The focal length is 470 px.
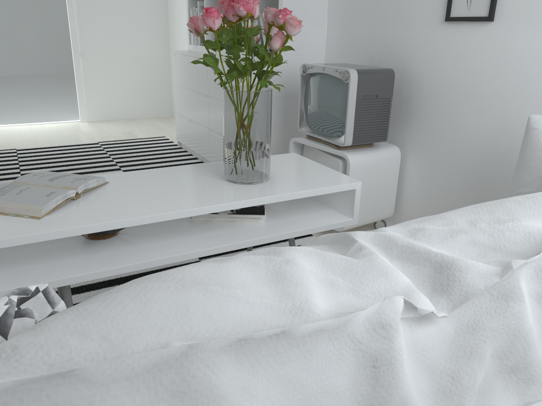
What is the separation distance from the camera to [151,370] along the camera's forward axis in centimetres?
19

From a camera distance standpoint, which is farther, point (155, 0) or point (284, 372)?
point (155, 0)

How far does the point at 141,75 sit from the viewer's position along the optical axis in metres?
5.32

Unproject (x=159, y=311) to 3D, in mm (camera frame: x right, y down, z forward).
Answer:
(-51, 49, 213)

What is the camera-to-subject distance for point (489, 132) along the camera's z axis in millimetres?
1933

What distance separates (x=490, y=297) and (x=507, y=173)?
1772mm

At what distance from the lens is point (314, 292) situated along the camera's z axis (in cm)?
28

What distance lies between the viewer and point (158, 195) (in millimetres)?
1454

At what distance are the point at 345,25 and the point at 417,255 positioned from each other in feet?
8.31

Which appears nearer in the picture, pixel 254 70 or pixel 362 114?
pixel 254 70

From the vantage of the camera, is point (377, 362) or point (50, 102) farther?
point (50, 102)

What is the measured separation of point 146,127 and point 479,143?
373 cm

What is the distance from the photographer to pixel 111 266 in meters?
1.30

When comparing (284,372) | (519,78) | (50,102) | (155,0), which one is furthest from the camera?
(50,102)

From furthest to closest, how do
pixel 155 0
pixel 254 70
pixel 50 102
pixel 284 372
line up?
1. pixel 50 102
2. pixel 155 0
3. pixel 254 70
4. pixel 284 372

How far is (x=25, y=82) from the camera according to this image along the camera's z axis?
842 centimetres

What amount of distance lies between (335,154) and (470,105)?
618 mm

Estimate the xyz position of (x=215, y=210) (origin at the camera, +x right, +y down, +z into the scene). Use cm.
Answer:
(-17, 2, 139)

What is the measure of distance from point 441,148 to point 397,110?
33cm

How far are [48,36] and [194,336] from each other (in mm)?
11005

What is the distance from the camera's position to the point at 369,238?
1.17 feet

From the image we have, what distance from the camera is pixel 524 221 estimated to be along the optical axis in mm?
374

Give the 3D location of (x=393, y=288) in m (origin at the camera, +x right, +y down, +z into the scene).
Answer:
(0.08, 0.06, 0.31)
